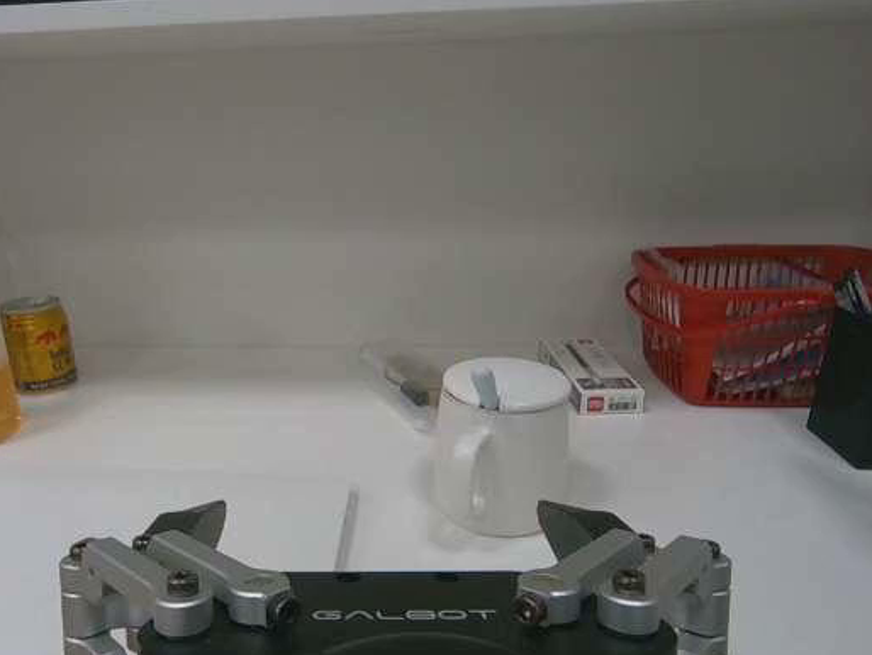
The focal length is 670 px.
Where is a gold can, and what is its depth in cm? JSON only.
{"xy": [38, 343], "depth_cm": 66.8}
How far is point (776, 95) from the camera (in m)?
0.662
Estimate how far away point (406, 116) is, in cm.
69.7
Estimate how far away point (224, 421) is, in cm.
62.1
